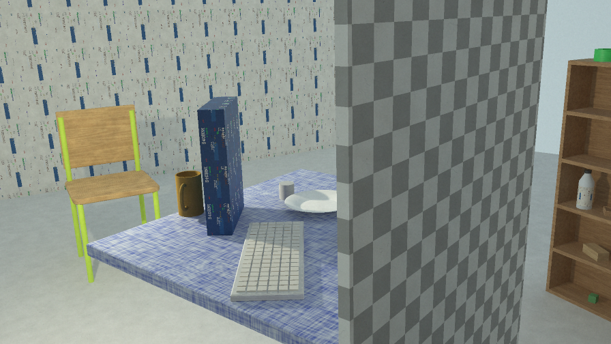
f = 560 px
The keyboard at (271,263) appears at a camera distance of 4 feet.
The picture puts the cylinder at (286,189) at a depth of 5 feet.
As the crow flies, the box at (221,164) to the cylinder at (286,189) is 1 foot.
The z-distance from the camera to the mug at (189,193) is 5 feet.
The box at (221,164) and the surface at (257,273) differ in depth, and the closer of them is the surface at (257,273).
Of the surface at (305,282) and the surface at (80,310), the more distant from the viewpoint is the surface at (80,310).
